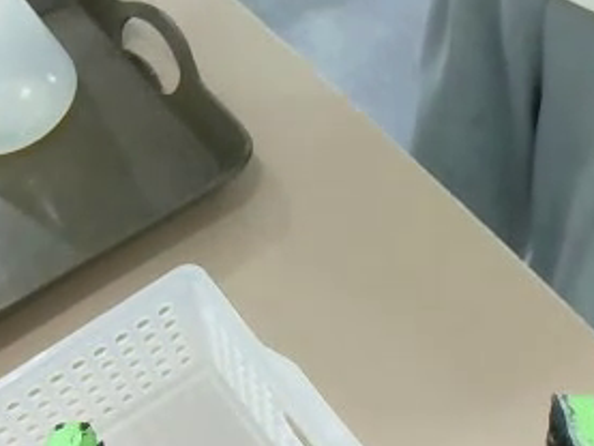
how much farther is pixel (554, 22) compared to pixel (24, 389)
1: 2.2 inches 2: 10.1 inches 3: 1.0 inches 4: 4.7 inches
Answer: 2
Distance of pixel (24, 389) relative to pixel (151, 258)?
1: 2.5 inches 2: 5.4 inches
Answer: 2
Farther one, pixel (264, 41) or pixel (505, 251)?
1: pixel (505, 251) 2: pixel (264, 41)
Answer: 2
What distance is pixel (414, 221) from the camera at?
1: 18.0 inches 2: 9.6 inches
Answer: 1
